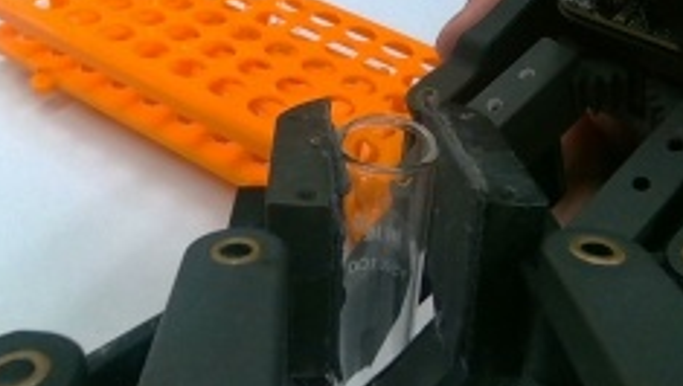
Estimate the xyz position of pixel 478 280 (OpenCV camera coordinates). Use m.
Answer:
(0.017, 0.011, 0.081)

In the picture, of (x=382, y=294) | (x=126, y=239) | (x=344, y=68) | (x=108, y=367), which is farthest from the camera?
(x=344, y=68)

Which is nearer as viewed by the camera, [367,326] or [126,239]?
[367,326]

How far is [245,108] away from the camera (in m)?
0.27

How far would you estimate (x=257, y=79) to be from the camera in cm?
28.8

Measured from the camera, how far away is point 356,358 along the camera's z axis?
100mm

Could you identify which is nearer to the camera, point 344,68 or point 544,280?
point 544,280

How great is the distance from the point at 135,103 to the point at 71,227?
7.2cm

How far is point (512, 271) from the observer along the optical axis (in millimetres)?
81

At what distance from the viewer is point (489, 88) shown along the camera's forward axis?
0.14 meters

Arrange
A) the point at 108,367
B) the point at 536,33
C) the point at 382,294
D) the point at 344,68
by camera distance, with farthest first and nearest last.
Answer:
1. the point at 344,68
2. the point at 536,33
3. the point at 382,294
4. the point at 108,367

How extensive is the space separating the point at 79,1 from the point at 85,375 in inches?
11.80

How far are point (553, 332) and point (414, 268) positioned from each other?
0.03 m

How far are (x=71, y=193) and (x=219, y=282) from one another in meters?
0.24

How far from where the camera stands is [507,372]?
87 millimetres

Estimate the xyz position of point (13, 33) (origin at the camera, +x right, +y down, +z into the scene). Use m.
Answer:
(-0.180, -0.087, 0.331)

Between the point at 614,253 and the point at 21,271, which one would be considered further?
the point at 21,271

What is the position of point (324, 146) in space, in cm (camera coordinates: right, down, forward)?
(-0.3, -0.7, 9.1)

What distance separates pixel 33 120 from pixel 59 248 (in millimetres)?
90

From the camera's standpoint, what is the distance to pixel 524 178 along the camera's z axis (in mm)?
83

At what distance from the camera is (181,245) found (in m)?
0.28

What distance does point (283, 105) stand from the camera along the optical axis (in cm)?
27.9

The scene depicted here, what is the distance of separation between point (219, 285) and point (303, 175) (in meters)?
0.02
